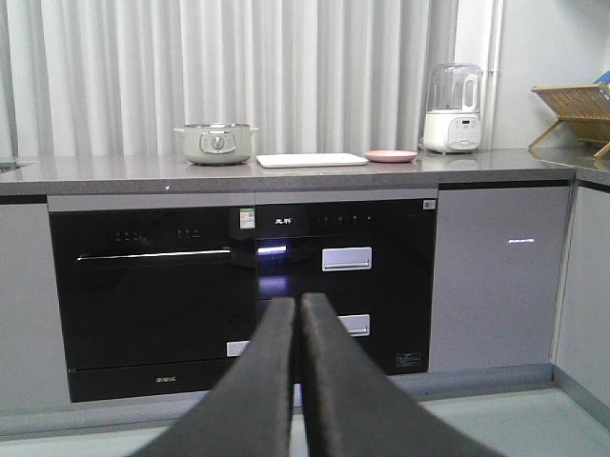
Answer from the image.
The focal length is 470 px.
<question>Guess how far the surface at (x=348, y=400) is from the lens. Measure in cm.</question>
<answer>7</answer>
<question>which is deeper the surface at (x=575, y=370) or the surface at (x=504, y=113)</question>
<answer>surface at (x=504, y=113)</answer>
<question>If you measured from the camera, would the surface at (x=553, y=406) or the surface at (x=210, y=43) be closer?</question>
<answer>surface at (x=553, y=406)</answer>
